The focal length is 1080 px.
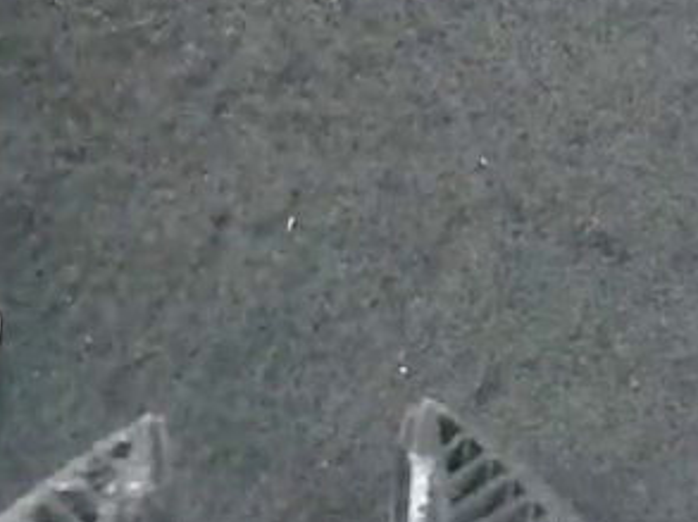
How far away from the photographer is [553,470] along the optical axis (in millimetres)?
167

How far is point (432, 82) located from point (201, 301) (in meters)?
0.053

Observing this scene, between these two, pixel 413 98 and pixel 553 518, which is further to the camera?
pixel 413 98

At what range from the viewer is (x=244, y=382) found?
0.536ft

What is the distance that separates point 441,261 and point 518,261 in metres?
0.012

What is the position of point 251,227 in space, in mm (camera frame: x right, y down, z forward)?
(-15, -5, 171)

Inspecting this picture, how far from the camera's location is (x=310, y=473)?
16.1 cm

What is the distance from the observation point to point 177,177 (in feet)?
0.561

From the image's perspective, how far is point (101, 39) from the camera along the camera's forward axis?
17.6cm

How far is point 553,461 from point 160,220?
71 mm

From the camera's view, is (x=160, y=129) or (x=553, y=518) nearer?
(x=553, y=518)

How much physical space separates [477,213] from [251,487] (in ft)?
0.187

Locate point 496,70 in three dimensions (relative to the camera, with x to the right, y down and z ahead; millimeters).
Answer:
(24, -32, 184)

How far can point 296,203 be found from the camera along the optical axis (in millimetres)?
173

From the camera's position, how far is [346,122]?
178mm

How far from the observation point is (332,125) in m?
0.177

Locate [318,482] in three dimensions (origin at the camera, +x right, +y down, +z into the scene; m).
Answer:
(-0.005, 0.033, 0.161)

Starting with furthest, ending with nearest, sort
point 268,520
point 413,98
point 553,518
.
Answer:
point 413,98
point 268,520
point 553,518

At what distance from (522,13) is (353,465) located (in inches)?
3.23

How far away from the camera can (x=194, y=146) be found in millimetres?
173

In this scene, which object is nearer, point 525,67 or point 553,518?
point 553,518

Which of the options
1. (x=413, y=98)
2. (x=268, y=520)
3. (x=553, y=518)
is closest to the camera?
(x=553, y=518)

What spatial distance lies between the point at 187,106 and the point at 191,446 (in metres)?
0.055
